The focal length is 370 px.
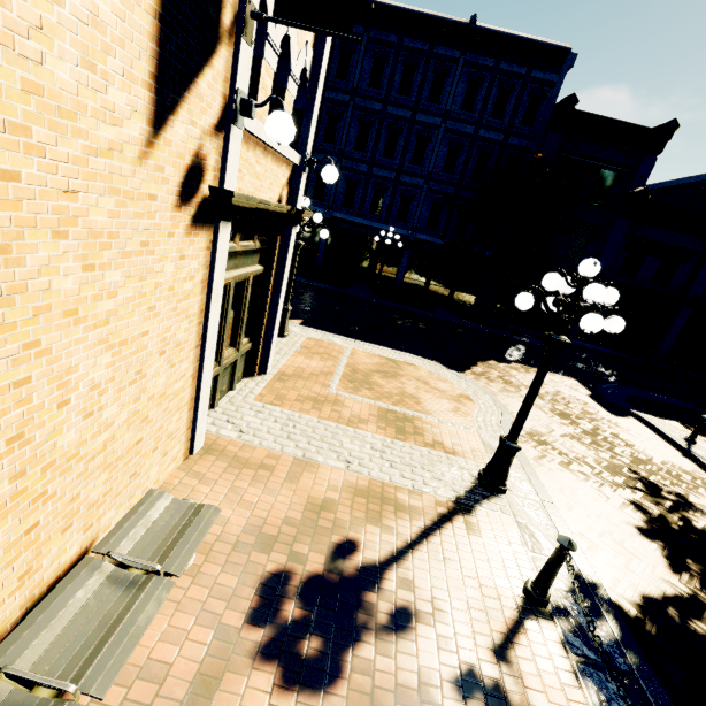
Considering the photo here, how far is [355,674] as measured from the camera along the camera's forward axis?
9.93ft

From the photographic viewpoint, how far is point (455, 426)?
305 inches

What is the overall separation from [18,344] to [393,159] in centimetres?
2156

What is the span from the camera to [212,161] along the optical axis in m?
3.65

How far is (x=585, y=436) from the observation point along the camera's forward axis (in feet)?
30.6

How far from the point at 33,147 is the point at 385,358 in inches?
376

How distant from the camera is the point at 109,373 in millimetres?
2963

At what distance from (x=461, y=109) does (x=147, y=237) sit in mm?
21489

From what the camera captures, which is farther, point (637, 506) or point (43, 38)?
point (637, 506)

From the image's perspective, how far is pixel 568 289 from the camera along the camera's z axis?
5.26 meters

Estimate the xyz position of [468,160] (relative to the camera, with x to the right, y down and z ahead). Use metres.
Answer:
(6.21, -10.33, 19.91)

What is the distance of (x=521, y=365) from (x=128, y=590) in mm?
14532

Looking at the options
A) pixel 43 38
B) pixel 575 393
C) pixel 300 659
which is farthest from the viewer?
pixel 575 393

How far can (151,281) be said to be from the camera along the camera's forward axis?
125 inches

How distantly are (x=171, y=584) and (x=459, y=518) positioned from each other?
3744mm

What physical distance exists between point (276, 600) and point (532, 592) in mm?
2828

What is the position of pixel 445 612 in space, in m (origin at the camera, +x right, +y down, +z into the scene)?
(0.95, 2.66, 3.75)

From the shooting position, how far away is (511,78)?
18655mm

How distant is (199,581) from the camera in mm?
3428

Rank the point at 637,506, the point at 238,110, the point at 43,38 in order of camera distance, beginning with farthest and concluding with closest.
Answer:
the point at 637,506, the point at 238,110, the point at 43,38

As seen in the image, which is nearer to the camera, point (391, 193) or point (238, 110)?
point (238, 110)

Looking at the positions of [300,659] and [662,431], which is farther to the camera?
[662,431]

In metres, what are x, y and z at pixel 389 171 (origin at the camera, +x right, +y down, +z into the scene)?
(2.01, -10.04, 20.55)
